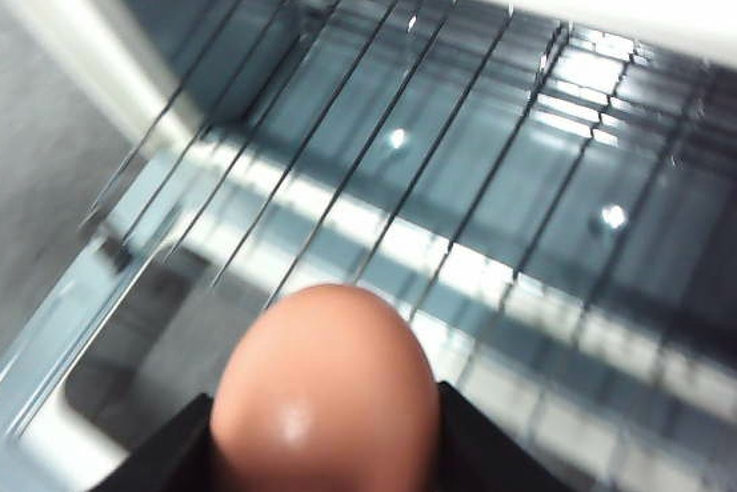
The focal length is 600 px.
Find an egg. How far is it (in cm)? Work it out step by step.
Location: (327, 406)
Endpoints: (212, 435), (437, 435)
Size in pixels = 437 - 212 = 225 px
True size ≈ 3.9 cm
Depth = focal length * true size / size in pixels = 600 * 3.9 / 225 = 10.4 cm
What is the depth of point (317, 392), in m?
0.10
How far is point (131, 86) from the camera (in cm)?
25.4
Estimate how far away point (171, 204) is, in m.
0.34
